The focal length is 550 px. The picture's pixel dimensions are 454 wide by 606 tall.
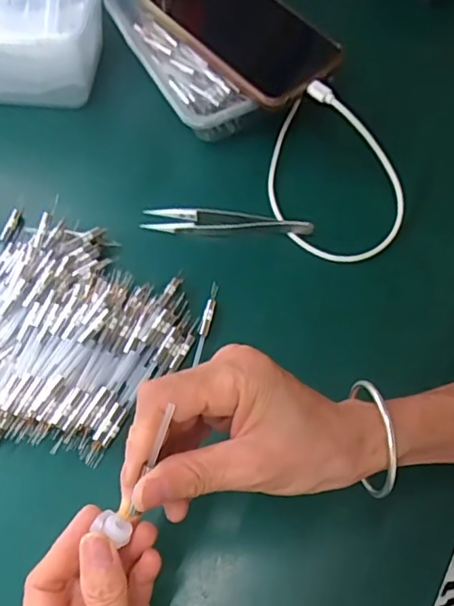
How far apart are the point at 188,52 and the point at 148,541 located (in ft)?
1.269

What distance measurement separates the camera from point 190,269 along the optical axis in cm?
42.9

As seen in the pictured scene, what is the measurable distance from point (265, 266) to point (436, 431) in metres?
0.196

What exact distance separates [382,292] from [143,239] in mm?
182

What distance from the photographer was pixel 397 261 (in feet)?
1.399

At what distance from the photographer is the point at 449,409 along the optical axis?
28.0 centimetres

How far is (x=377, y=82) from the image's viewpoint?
0.545 metres

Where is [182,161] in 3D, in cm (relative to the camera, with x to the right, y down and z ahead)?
(-3.5, -10.0, 48.7)

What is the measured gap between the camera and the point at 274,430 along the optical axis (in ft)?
0.769

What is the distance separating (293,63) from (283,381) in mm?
566

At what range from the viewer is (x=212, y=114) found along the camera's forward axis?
0.466 metres

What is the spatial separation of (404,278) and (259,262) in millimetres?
107

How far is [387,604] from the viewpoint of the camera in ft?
0.922

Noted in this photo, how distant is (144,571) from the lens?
0.804ft

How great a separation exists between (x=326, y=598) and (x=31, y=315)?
26.6 centimetres

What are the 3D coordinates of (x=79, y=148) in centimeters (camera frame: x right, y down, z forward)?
(-12.6, -11.7, 52.5)

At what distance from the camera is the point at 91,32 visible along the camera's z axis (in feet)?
1.704

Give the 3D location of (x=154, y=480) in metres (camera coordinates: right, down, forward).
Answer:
(-0.032, 0.078, 0.225)
